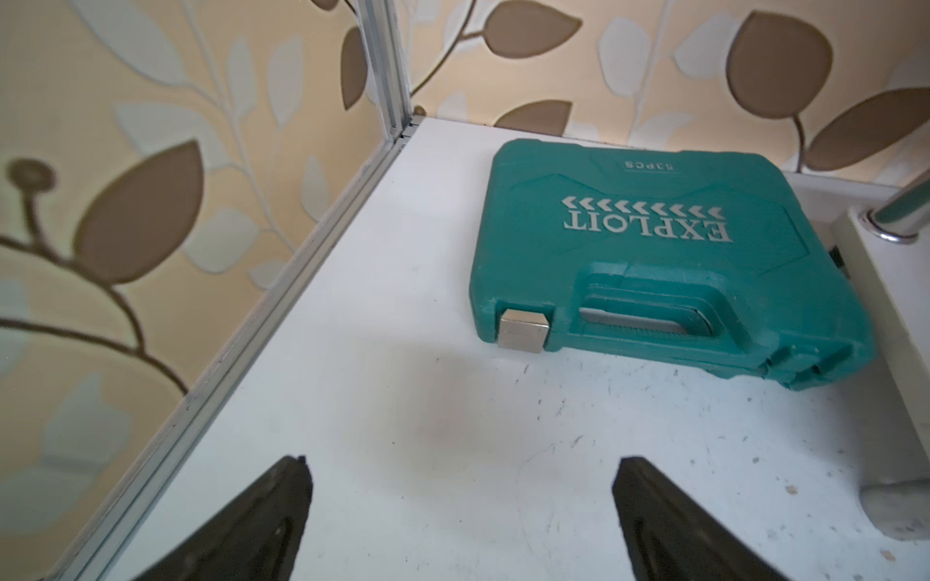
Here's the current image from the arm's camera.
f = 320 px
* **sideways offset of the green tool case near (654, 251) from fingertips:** 0.134 m right.
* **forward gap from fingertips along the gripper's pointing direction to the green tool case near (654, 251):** 0.152 m.
